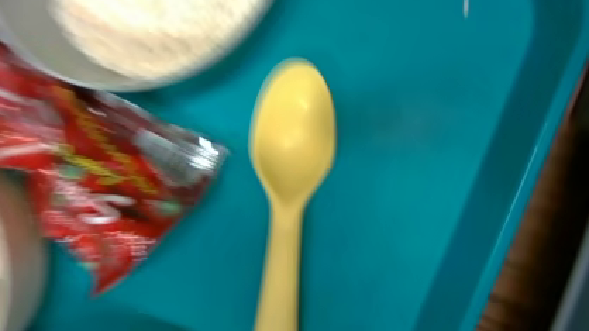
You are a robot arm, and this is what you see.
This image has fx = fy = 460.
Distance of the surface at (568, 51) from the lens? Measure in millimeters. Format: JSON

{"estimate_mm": 180}

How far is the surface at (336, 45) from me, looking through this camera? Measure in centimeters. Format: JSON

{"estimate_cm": 19.8}

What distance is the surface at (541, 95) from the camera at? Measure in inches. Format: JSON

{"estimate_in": 7.2}

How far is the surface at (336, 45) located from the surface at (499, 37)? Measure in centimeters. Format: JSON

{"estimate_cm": 6.3}

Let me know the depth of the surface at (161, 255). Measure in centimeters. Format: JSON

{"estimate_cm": 19.9}

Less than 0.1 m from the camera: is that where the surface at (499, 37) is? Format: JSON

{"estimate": false}

